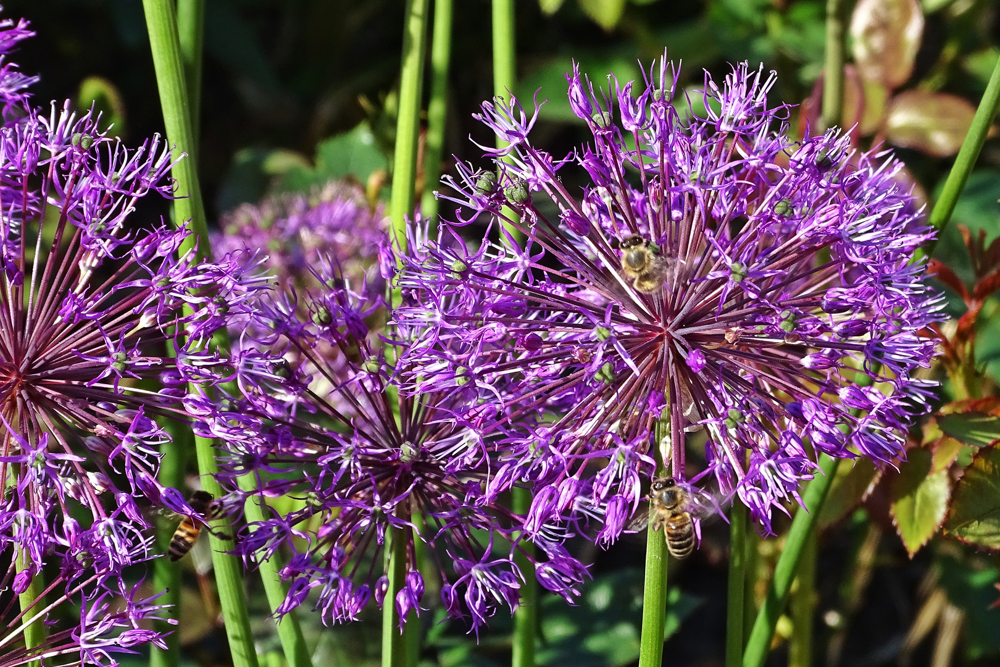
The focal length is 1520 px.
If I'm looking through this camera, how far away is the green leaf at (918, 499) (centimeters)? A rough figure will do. 30
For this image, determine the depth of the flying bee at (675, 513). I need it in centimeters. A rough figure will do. 25
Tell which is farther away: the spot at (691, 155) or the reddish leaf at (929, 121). reddish leaf at (929, 121)
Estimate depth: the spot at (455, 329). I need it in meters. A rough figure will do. 0.26
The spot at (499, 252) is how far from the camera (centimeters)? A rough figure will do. 27
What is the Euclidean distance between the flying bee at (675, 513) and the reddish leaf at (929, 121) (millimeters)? 159
